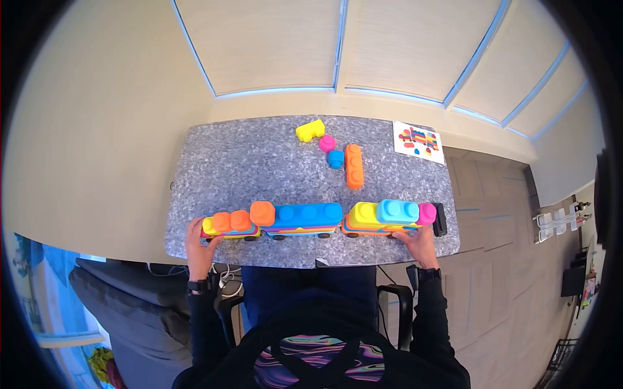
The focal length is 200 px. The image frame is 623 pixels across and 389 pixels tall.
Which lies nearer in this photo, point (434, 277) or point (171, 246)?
point (434, 277)

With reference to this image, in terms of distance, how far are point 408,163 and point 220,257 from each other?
669 millimetres

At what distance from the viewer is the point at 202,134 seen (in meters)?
0.649

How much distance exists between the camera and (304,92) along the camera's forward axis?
1139 millimetres

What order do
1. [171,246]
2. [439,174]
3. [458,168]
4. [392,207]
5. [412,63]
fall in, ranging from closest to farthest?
[392,207], [171,246], [439,174], [412,63], [458,168]

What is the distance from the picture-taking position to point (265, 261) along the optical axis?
525 millimetres

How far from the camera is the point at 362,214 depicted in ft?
1.291

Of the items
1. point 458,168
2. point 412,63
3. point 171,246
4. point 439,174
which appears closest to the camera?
point 171,246

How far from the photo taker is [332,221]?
394 mm

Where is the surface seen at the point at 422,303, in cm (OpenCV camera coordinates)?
(31.0, 27.7, 41.6)

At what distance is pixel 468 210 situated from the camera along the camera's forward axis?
1.312 m

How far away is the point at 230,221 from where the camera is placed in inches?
17.02

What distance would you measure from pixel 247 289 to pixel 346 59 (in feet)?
4.074

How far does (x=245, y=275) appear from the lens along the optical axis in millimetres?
618

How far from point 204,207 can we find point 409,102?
1448mm

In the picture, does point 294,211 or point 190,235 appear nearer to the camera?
point 294,211

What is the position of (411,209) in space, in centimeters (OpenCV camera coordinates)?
(21.1, 1.9, 36.2)

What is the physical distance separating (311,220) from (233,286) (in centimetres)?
103.2

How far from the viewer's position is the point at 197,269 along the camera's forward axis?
417 mm

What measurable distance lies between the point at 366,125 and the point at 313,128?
20.0 cm

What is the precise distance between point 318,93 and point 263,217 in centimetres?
107.3

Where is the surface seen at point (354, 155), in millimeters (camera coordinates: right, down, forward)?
(142, -133, 576)

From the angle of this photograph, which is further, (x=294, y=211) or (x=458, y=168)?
(x=458, y=168)
